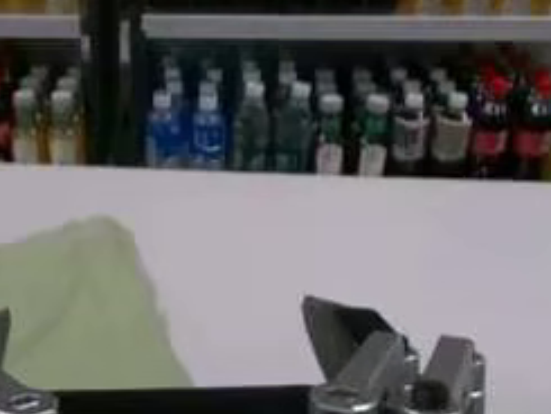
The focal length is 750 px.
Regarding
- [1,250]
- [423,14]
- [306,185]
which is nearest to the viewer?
[1,250]

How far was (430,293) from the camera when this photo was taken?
1.615 ft

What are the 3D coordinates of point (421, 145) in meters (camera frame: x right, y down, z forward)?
(0.250, -0.111, 1.378)

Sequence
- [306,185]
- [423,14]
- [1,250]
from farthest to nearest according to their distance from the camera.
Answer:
[423,14] > [306,185] > [1,250]

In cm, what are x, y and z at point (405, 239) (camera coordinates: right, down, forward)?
(8.7, 2.2, 54.4)

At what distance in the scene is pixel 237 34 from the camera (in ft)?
4.140

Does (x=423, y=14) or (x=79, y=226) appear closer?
(x=79, y=226)

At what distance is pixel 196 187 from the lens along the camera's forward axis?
0.583m

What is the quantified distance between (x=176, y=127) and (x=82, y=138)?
0.605ft

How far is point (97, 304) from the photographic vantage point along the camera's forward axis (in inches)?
17.56

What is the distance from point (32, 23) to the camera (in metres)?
1.210

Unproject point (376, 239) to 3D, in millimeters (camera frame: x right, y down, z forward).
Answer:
(67, 22, 541)

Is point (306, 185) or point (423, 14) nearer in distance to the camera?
point (306, 185)

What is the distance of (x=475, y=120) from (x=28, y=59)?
853 millimetres

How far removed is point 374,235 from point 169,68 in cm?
98.2

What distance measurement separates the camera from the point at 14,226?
0.512m

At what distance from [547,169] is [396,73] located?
1.033ft

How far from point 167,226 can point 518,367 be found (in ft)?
0.779

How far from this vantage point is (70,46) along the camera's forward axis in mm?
1458

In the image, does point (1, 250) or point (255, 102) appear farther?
point (255, 102)

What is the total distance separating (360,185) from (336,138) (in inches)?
30.30

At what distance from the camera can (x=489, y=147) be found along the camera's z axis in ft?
4.582

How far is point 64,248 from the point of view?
1.623 ft
